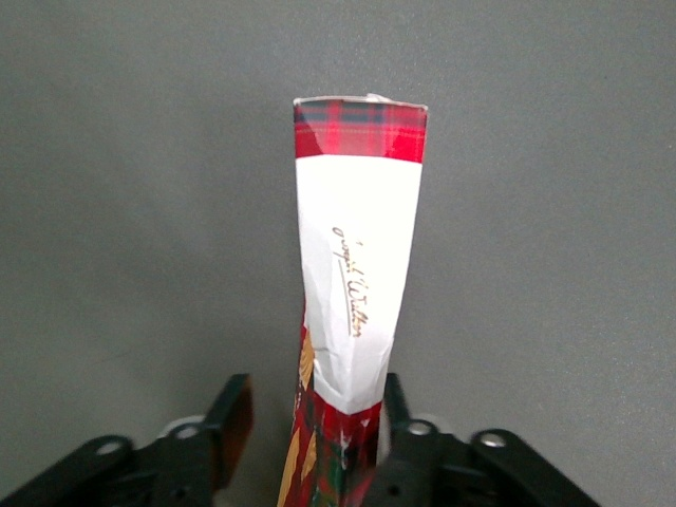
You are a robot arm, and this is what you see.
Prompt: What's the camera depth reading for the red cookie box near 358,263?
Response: 114 mm

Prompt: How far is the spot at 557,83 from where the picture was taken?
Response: 215 mm

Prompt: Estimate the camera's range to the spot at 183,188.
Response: 225 mm

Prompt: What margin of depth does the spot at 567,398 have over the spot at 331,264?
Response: 107 mm

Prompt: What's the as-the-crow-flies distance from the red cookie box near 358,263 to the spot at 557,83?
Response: 175 mm

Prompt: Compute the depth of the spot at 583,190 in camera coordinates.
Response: 217 mm

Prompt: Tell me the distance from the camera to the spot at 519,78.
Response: 215 mm

